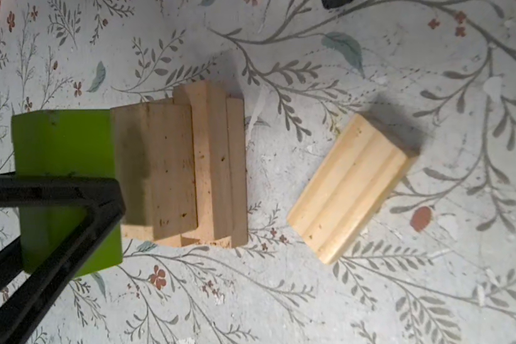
From the camera's view, is it untrue that the grooved tan block located at [203, 94] is not to the left of the plain wooden block located at [366, 163]?
[A] no
[B] yes

B

If the image is turned a quarter turn clockwise, does the plain wooden block located at [366, 163] end up lower or higher than the grooved tan block located at [203, 94]?
[A] higher
[B] lower

B

Which of the plain wooden block located at [366, 163] or the grooved tan block located at [203, 94] has the larger y coordinate if y increases downward in the image?
[A] the plain wooden block
[B] the grooved tan block

A

